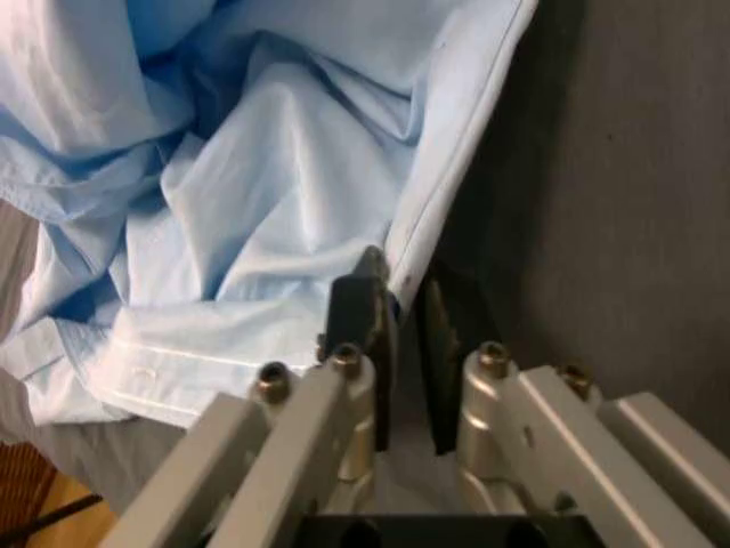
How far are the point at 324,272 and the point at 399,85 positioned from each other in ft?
0.23

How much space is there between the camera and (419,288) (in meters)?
0.12

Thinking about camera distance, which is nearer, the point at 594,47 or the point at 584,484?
the point at 584,484

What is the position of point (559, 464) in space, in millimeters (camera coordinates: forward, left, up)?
(66, -36, -25)

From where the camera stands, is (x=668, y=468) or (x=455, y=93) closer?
(x=668, y=468)

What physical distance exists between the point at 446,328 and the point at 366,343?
22 mm

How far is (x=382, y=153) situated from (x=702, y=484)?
0.439ft

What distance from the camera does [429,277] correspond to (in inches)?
4.68

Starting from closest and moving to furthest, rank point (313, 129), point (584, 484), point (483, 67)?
point (584, 484) < point (483, 67) < point (313, 129)

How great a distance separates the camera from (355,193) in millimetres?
164

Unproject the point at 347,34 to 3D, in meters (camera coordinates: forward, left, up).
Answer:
(0.169, 0.006, 0.083)

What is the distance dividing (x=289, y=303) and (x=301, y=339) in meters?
0.01

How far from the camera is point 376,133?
0.562 ft

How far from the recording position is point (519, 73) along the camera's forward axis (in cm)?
14.9

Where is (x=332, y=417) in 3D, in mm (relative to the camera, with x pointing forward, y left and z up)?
(75, 6, -21)

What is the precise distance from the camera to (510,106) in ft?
0.49

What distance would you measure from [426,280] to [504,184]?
2.19 inches

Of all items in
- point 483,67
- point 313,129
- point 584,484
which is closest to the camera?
point 584,484

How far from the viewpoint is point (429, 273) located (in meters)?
0.12

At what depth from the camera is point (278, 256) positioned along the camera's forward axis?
0.17 meters

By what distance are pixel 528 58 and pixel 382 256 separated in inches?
3.38

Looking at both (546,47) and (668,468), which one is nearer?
(668,468)

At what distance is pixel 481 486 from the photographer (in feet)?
0.30
